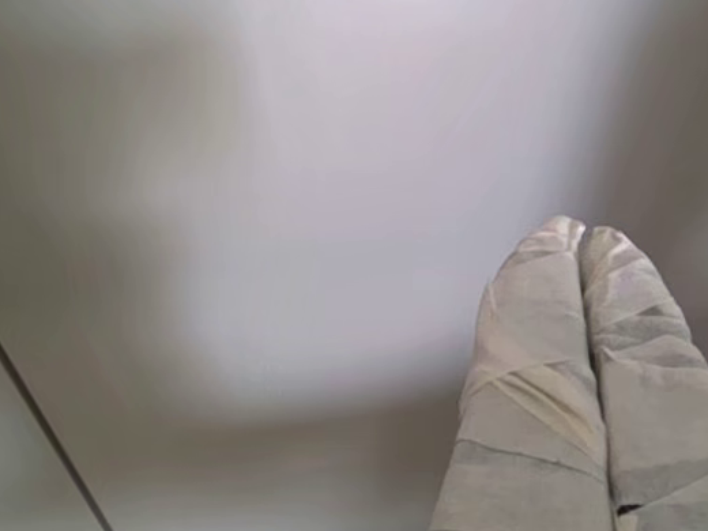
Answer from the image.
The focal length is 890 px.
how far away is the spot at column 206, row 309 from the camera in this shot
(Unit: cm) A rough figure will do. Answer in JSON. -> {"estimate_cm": 45}
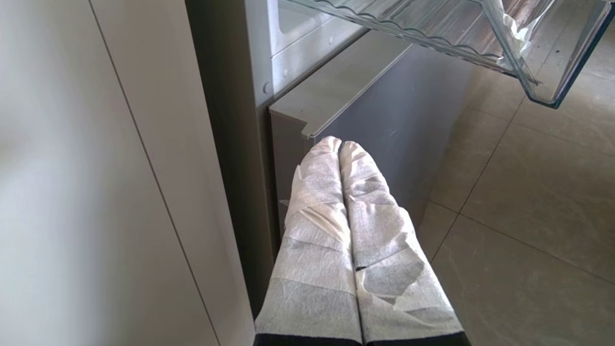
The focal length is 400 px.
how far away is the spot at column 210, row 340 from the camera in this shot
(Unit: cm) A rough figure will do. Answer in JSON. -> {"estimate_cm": 50}
